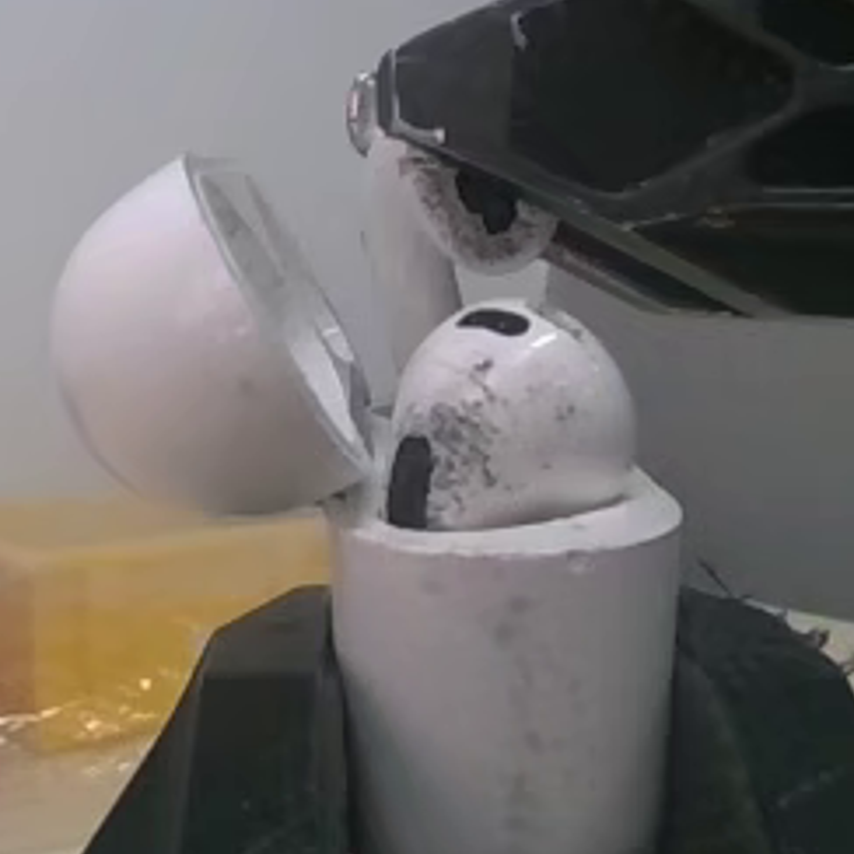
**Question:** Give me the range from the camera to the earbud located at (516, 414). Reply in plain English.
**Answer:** Looks like 7.4 cm.

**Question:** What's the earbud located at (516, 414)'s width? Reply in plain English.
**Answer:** About 1.3 cm across.

